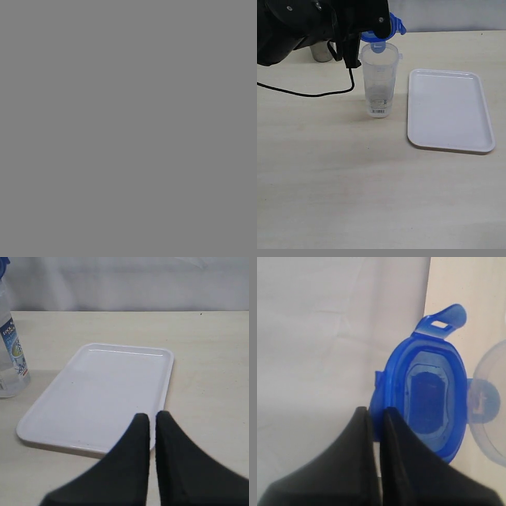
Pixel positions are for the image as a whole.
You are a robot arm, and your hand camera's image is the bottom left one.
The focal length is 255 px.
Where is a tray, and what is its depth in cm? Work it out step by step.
Pixel: (101, 397)
Edges: (46, 388), (163, 408)
Apparent size = √((163 − 46)² + (408 − 388)²) = 119 px
Actual size ≈ 20.0 cm
Depth = focal length × actual size / apparent size = 255 × 20.0 / 119 = 42.9 cm
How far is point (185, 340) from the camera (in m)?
0.571
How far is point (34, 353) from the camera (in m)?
0.540
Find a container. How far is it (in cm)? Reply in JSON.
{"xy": [0, 346], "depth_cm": 38.3}
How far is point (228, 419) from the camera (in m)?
0.372
